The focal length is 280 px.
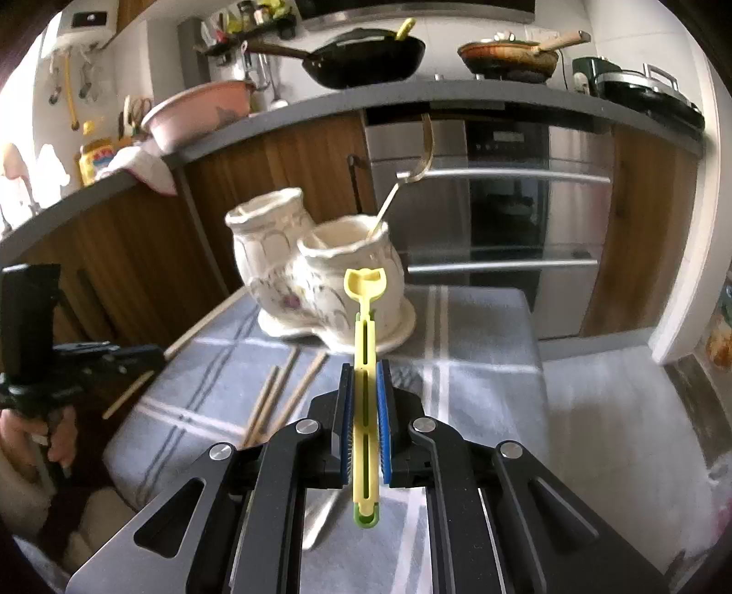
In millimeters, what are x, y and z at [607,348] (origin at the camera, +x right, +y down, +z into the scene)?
(864, 179, 721)

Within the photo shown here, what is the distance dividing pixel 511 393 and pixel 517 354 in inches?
1.87

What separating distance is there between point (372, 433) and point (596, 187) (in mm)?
715

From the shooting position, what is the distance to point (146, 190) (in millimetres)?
459

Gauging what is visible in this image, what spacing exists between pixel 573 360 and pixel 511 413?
0.835 meters

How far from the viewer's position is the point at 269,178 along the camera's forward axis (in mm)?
571

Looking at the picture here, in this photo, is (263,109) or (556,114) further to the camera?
(263,109)

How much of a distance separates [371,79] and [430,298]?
0.657m

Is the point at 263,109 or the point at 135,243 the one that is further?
the point at 263,109

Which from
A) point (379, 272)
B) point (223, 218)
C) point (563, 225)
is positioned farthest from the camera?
point (223, 218)

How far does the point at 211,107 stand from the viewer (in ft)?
1.479

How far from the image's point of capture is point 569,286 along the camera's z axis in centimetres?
61.7

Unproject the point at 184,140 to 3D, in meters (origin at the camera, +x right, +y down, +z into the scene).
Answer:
(-0.420, -0.364, 0.481)

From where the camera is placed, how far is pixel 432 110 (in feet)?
1.596

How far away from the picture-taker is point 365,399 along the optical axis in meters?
0.111

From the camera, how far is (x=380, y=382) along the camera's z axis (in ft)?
0.339

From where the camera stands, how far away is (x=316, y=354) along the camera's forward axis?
0.291m

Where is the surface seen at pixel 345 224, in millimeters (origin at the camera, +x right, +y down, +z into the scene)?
(-20, -70, 267)

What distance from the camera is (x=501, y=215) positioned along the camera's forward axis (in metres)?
0.555

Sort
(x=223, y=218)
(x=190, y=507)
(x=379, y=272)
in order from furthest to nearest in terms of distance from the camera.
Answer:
(x=223, y=218) > (x=379, y=272) > (x=190, y=507)

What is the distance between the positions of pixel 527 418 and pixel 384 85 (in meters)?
0.546

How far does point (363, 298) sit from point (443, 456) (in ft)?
0.331
